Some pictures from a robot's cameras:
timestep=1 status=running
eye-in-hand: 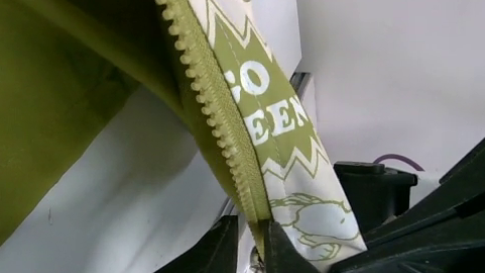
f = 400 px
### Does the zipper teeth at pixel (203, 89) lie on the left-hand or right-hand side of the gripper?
left

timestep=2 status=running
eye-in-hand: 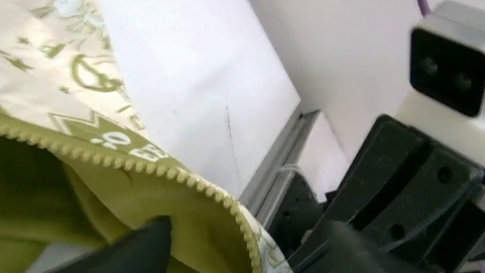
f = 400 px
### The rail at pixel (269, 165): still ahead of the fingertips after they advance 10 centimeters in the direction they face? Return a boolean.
true

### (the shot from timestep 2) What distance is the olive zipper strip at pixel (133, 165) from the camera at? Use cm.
11.5 centimeters

